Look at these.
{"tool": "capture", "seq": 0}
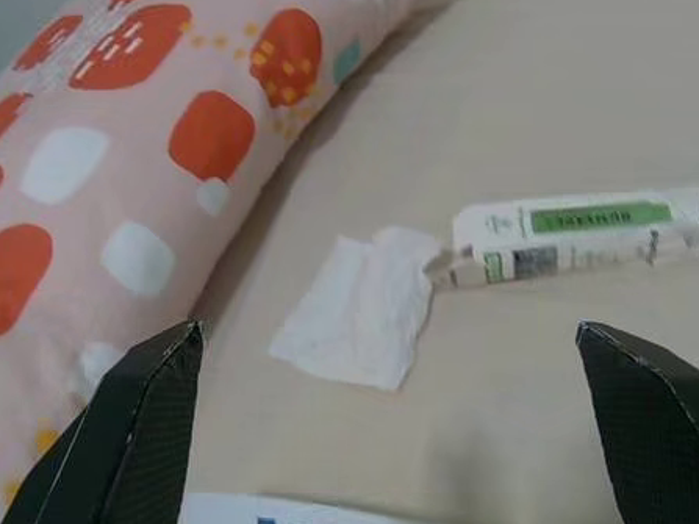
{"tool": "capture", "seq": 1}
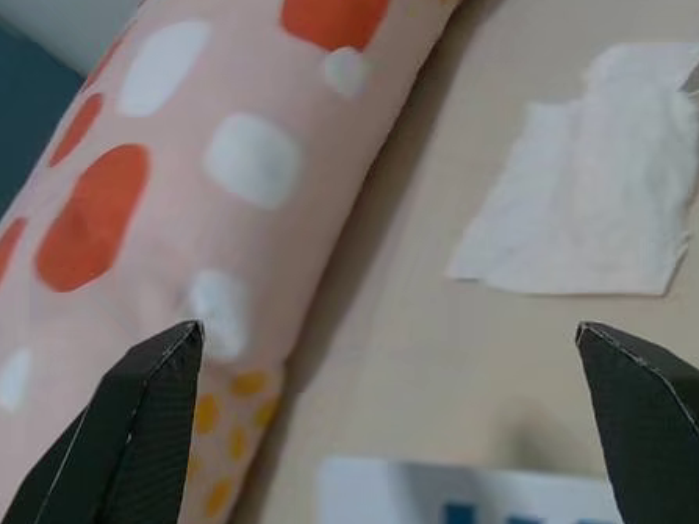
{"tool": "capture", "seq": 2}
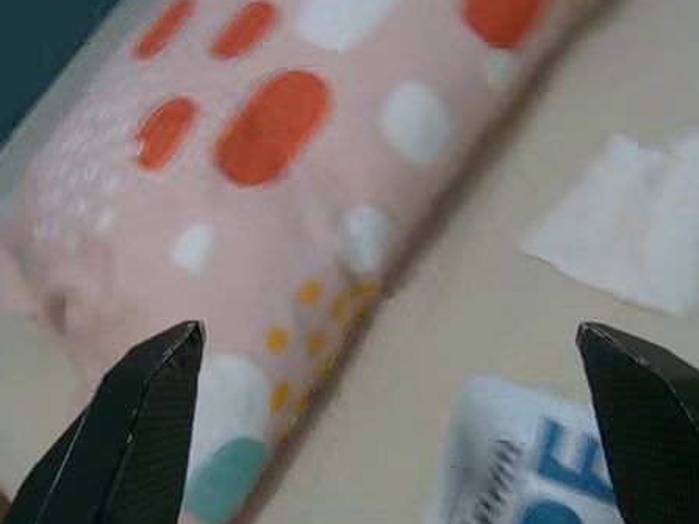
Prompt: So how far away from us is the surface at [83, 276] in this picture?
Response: About 34.8 cm.

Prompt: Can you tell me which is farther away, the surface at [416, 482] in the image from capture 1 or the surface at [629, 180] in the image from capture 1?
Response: The surface at [629, 180] in the image from capture 1.

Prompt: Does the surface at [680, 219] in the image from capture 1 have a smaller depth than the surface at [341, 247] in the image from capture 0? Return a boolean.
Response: True

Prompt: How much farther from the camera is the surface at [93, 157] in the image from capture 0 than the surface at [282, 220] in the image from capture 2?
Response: 5.9 cm.

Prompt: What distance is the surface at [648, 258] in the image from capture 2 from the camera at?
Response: About 32.2 cm.

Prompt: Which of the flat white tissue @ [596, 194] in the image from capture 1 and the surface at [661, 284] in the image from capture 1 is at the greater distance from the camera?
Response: The flat white tissue @ [596, 194] in the image from capture 1.

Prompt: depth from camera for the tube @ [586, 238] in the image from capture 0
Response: About 34.0 cm.

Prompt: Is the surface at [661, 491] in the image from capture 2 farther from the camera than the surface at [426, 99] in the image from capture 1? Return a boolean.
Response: False

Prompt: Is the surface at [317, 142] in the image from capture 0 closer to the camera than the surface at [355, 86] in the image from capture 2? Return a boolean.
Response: False

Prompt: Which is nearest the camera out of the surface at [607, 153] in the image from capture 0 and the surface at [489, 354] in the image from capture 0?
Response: The surface at [489, 354] in the image from capture 0.

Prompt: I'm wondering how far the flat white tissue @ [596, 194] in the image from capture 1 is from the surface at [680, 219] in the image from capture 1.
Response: About 3.2 cm.

